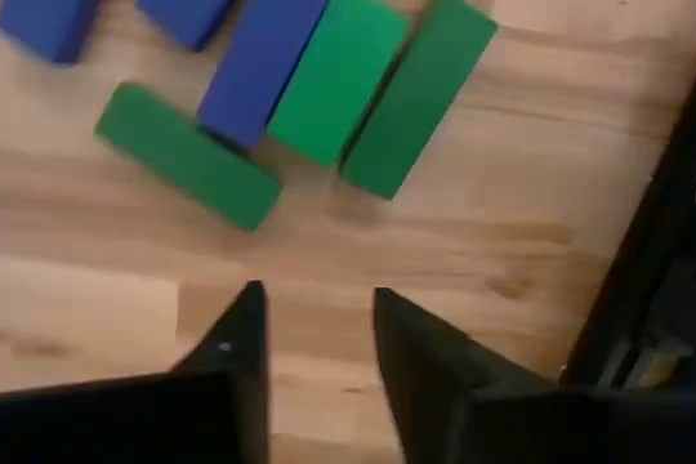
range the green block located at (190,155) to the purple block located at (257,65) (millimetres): 44
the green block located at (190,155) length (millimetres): 75
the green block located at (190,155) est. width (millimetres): 26
